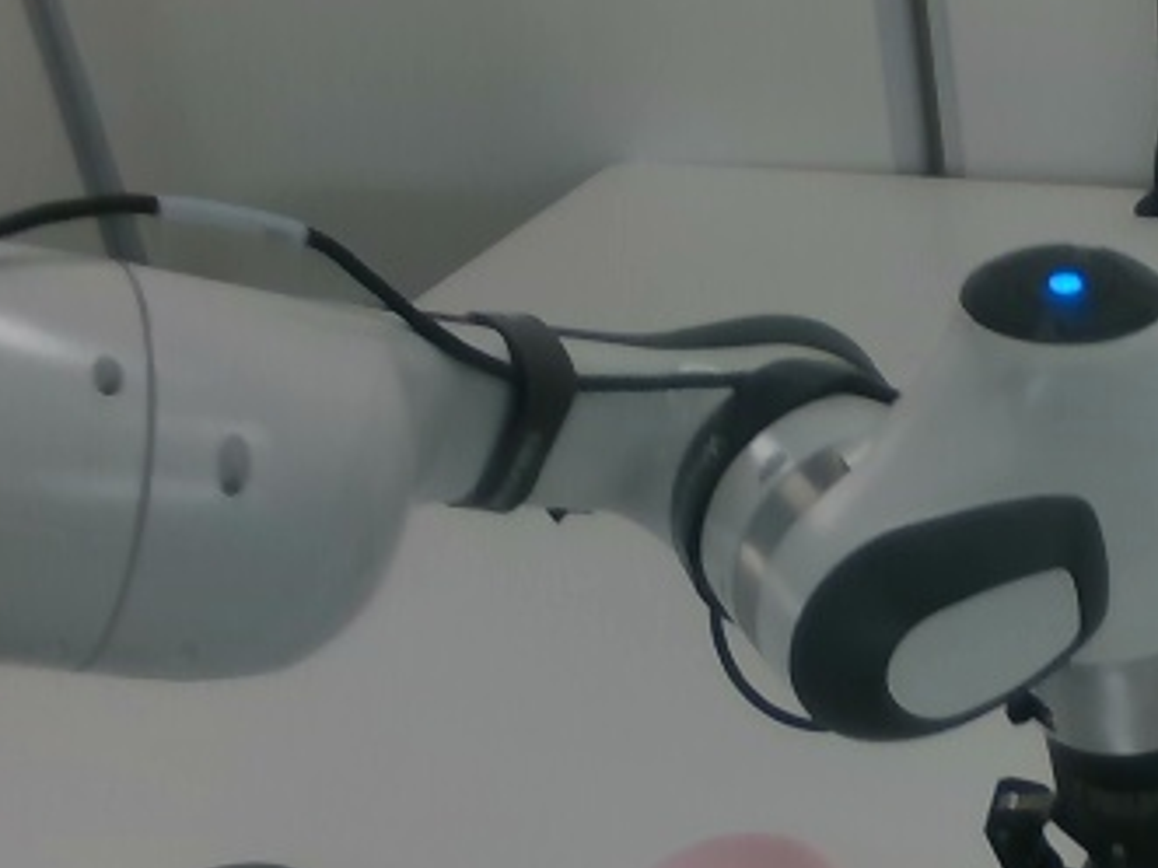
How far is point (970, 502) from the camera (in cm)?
67.3
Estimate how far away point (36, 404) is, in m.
0.514
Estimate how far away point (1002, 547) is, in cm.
67.2
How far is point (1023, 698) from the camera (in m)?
0.783
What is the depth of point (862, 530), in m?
0.667
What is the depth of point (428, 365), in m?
0.648
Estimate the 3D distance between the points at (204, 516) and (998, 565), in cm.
24.8
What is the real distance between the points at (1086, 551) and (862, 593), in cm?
7.9
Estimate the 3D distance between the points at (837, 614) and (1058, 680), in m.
0.121
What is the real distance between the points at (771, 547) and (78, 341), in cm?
23.3
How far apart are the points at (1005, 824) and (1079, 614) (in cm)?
19.2
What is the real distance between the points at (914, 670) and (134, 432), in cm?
25.5
